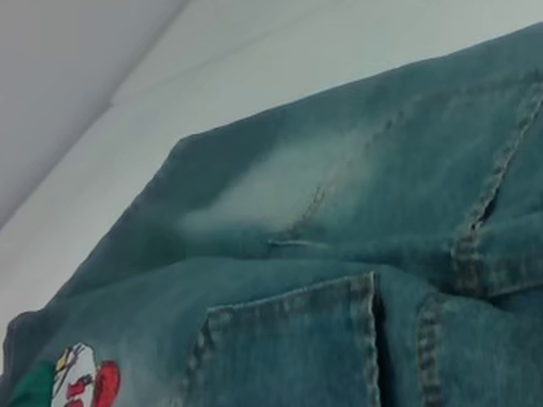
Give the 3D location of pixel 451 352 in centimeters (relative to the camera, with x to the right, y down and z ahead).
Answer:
(4.9, 4.1, 26.7)

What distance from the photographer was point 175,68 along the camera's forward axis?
3.067 feet

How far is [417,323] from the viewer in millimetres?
279

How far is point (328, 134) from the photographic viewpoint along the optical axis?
0.524 m

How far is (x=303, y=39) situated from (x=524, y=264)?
0.460 m

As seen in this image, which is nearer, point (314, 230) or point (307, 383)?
point (307, 383)

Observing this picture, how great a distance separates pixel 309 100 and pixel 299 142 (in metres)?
0.047

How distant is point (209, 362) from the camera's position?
0.382 metres

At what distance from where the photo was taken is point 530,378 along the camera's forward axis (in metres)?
0.242

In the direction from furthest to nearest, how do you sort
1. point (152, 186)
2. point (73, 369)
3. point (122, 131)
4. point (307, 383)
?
point (122, 131), point (152, 186), point (73, 369), point (307, 383)

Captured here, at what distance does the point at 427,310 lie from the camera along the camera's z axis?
280 millimetres

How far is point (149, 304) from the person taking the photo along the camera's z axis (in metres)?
0.459

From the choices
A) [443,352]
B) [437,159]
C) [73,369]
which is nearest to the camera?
[443,352]

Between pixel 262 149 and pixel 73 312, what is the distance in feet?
0.466

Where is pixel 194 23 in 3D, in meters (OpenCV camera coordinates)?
(-0.078, -0.185, 1.015)

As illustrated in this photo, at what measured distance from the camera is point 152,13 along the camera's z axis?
1086 millimetres

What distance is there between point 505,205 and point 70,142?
73.7cm

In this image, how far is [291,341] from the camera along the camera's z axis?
1.107 ft

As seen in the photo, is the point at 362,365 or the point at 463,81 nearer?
the point at 362,365

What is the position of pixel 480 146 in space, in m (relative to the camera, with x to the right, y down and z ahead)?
(0.084, -0.023, 0.388)

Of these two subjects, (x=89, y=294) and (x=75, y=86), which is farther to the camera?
(x=75, y=86)

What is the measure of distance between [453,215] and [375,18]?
0.293m

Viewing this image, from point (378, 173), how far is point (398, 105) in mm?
55
